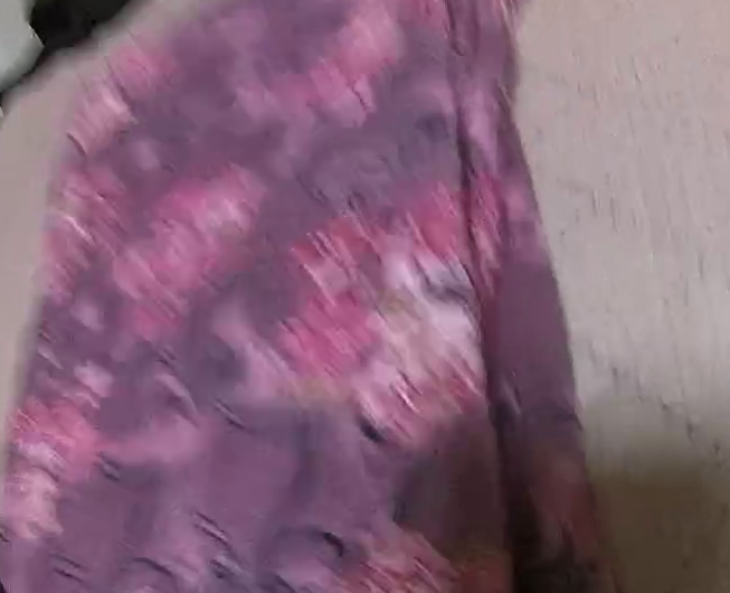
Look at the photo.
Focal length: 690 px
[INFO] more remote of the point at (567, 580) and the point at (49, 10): the point at (49, 10)
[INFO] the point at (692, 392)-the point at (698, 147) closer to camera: the point at (692, 392)
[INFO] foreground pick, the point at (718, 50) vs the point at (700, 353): the point at (700, 353)
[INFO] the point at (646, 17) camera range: 7.8 inches
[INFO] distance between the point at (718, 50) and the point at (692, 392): 4.3 inches
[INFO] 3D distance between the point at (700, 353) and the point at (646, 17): 5.0 inches
